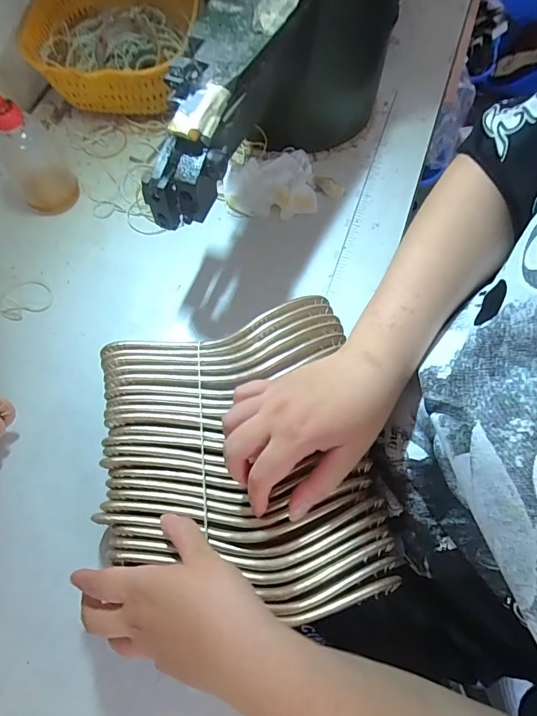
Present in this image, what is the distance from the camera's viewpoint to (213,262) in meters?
0.486

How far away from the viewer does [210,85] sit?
1.070 feet

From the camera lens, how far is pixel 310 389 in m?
0.295

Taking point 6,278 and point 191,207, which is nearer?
point 191,207

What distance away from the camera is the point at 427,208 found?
353 mm

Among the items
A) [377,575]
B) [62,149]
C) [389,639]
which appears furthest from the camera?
[62,149]

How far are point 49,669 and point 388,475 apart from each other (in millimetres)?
320

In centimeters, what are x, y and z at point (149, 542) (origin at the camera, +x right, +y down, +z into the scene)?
(-9.5, 14.7, 32.3)

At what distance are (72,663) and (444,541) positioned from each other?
316 millimetres

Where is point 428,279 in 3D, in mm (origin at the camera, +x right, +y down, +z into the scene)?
(123, -60, 324)

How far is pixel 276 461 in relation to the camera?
0.281 metres

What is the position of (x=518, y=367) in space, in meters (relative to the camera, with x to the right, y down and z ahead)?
(0.138, 0.005, 0.229)

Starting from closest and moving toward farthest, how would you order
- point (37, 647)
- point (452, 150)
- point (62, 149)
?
1. point (37, 647)
2. point (62, 149)
3. point (452, 150)

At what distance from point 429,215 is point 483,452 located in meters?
0.210

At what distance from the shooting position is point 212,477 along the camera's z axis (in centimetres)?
34.3

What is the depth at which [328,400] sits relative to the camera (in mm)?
287

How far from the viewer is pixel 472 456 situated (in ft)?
0.746

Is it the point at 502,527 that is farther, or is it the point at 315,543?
the point at 315,543

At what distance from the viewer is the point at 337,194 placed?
0.528 metres

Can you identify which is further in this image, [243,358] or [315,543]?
[243,358]

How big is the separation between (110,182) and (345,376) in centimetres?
41.1

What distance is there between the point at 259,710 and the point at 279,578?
81mm

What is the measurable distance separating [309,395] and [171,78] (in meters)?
0.255
